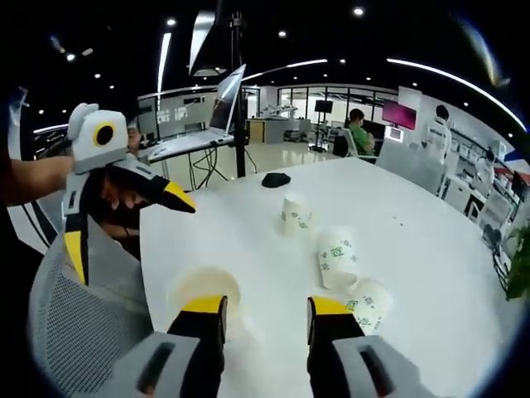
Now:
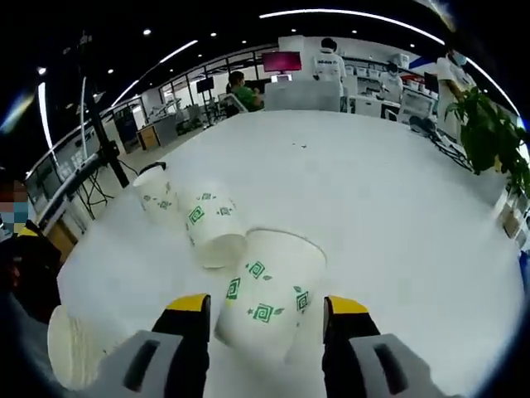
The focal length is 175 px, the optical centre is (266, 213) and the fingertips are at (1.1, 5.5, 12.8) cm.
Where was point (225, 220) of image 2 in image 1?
[353, 264]
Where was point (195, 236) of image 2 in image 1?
[330, 264]
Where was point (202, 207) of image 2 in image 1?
[342, 249]
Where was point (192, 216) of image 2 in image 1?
[334, 252]
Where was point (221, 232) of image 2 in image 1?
[349, 270]
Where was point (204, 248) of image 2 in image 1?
[333, 274]
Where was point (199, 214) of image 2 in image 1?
[340, 253]
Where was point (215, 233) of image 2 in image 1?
[346, 269]
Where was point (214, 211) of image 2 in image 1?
[349, 256]
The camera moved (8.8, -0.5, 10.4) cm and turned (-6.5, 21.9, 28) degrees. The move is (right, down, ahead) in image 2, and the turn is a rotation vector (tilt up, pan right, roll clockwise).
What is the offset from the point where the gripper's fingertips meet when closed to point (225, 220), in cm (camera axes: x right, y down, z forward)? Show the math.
In image 1: (353, 264)
Lens distortion: too large to triangulate
Depth by eye ≈ 16.1 cm
Right of the camera = (x - centre x) * depth / focal length = (225 - 266) * 16.1 / 175 = -3.8 cm
Down from the camera = (y - centre y) * depth / focal length = (220 - 213) * 16.1 / 175 = 0.6 cm
From the fingertips = (right, down, depth) - fingertips = (-3.8, 0.6, 16.1) - (1.1, 5.5, 12.8) = (-4.9, -4.9, 3.3) cm
Between the fingers? no
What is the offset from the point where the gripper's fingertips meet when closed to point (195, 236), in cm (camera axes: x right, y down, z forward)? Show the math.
In image 1: (330, 264)
Lens distortion: too large to triangulate
Depth by eye ≈ 15.6 cm
Right of the camera ≈ -6.8 cm
Down from the camera ≈ 2.2 cm
From the fingertips = (right, down, depth) - fingertips = (-6.8, 2.2, 15.6) - (1.1, 5.5, 12.8) = (-7.9, -3.3, 2.8) cm
Between the fingers? no
